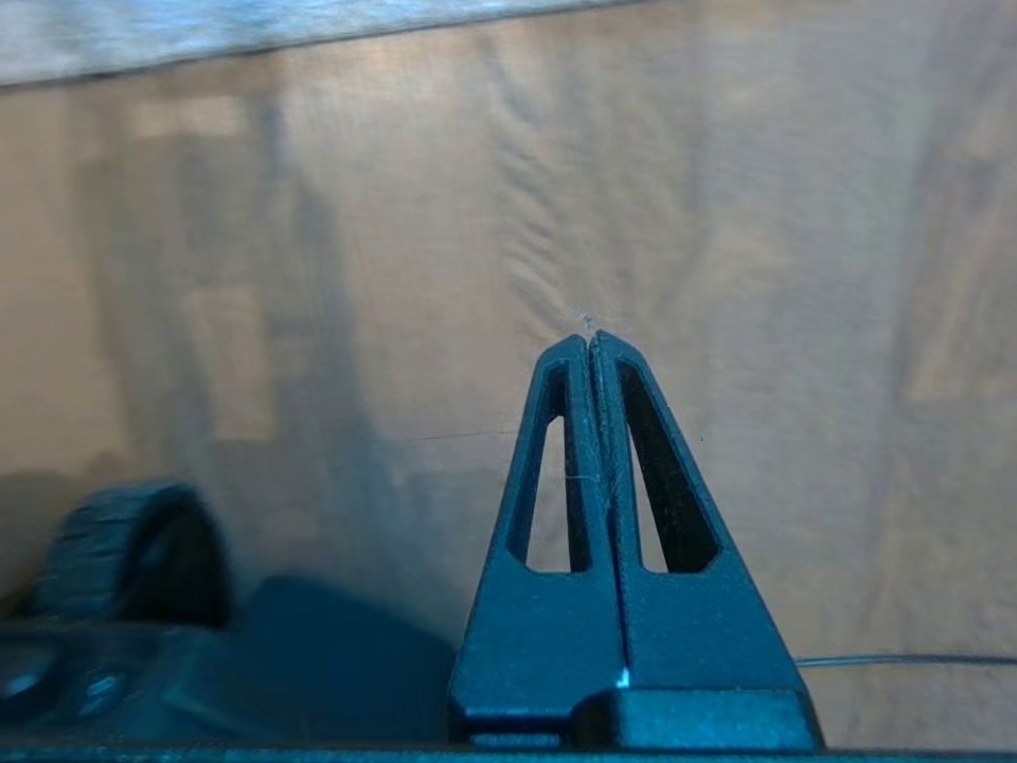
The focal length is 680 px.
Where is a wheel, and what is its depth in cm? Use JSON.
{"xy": [134, 560], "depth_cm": 45.3}
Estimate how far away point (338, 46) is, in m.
0.39
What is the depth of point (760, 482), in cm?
49.8
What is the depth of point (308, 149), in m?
0.42
